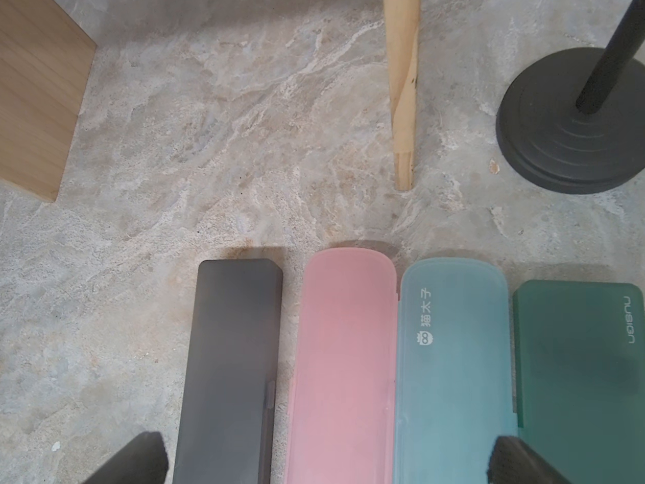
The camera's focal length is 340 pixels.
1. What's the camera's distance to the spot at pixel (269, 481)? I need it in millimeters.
~259 millimeters
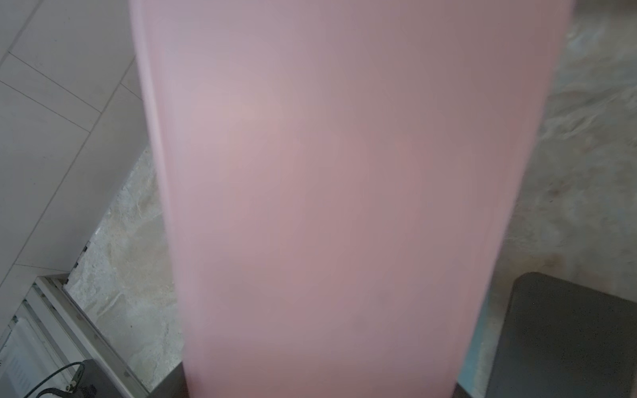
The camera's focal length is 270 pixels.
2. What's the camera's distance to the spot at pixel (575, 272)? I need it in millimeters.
~227 millimeters
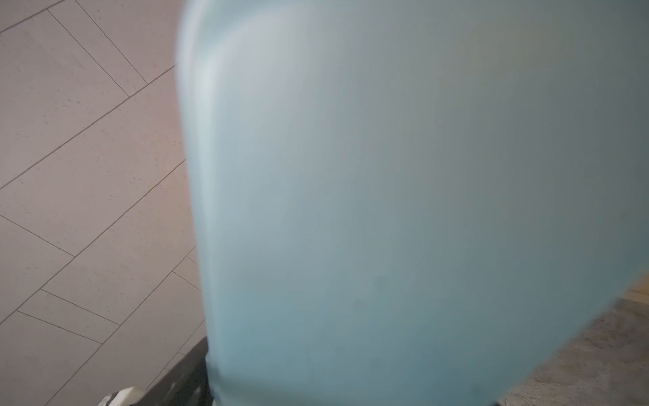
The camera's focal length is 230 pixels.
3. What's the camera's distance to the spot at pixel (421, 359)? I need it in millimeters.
~68 millimeters
